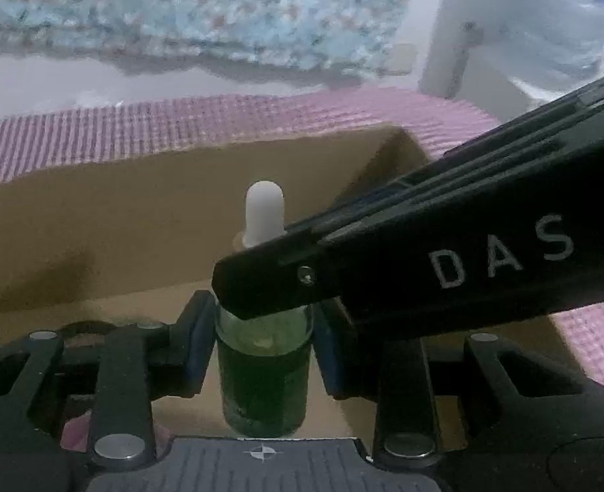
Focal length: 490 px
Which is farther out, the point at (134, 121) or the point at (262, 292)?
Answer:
point at (134, 121)
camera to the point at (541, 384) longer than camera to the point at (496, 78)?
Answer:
nope
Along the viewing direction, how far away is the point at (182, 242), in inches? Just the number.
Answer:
11.9
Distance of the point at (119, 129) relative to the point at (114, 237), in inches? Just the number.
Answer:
8.1
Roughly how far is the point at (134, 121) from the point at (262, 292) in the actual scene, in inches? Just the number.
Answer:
16.1
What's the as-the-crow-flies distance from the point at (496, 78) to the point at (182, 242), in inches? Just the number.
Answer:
36.3
